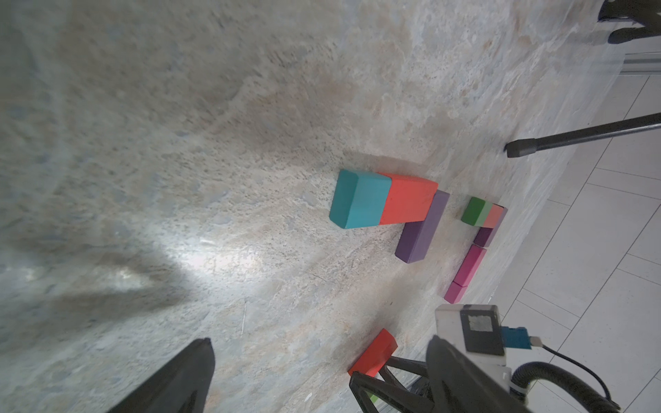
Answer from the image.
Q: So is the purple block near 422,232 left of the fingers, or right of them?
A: Right
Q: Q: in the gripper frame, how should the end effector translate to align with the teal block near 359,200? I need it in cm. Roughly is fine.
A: 2 cm to the right and 4 cm up
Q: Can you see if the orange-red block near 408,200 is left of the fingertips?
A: Nope
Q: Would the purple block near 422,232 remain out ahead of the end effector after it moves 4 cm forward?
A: Yep
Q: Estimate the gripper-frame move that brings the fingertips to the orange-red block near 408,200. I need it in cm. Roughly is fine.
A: 6 cm to the right, 3 cm up and 8 cm forward
